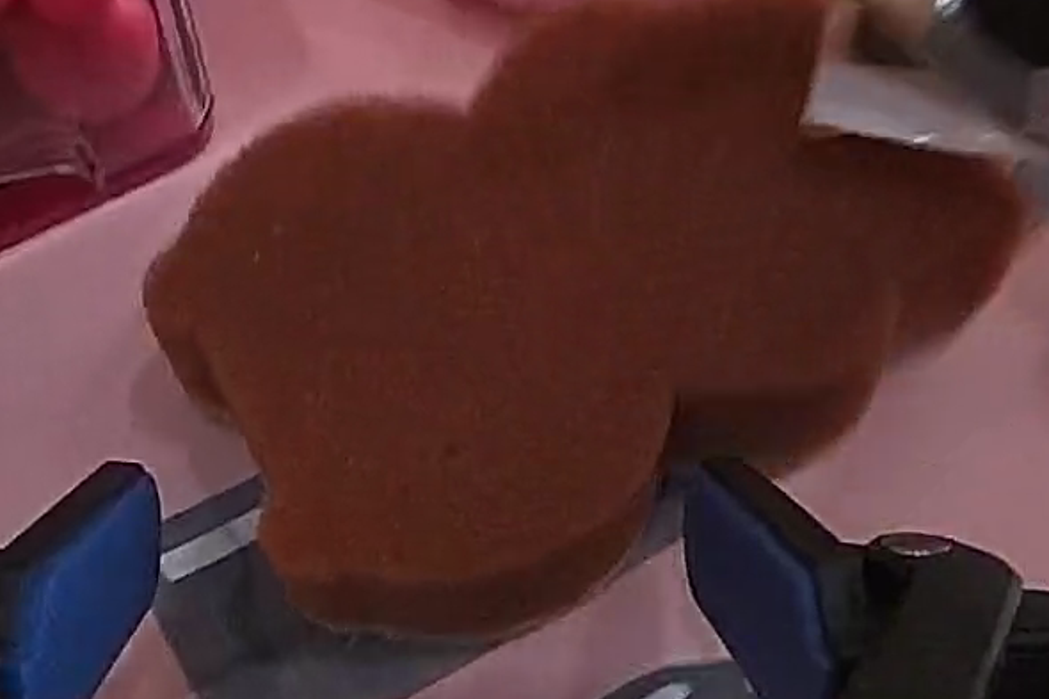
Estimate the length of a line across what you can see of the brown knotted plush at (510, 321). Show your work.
Physical span: about 8.0 cm
Edges: (252, 452), (869, 140)
Apparent span = sqrt((869 - 252)^2 + (452 - 140)^2) = 691 px
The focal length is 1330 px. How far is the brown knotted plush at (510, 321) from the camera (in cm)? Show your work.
Depth = focal length * physical span / apparent span = 1330 * 8.0 / 691 = 15.4 cm
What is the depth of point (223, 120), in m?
0.226
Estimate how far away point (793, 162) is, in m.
0.149
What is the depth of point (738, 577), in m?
0.119
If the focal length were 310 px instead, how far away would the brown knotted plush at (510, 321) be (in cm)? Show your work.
Depth = focal length * physical span / apparent span = 310 * 8.0 / 691 = 3.6 cm
